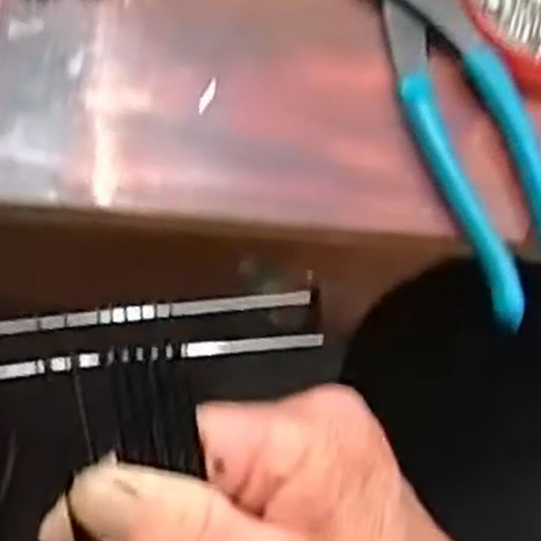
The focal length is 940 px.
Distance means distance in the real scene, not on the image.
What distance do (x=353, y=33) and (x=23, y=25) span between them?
0.13 metres

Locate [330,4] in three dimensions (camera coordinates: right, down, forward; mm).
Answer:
(24, -105, 379)

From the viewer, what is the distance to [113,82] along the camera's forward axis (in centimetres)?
36.6

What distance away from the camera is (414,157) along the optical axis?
352 mm

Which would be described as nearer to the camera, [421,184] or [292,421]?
[292,421]

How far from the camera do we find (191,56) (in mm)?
373

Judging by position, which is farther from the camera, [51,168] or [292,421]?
[51,168]

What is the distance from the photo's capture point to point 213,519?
23.4cm

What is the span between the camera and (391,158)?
0.35 meters

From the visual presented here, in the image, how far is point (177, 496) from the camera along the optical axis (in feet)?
0.78

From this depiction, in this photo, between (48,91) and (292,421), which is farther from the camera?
(48,91)

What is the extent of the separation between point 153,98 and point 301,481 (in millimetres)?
186

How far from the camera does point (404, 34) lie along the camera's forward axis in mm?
369

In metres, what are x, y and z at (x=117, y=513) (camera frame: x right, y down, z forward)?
(-0.038, 0.060, 0.234)

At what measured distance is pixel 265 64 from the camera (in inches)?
14.68

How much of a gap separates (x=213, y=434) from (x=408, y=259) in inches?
5.09

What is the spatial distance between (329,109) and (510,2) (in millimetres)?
86

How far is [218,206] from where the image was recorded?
13.92 inches

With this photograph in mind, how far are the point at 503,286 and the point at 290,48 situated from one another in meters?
0.13

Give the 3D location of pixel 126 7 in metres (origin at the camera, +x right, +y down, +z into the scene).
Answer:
(-0.056, -0.103, 0.378)

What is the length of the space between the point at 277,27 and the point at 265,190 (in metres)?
0.07
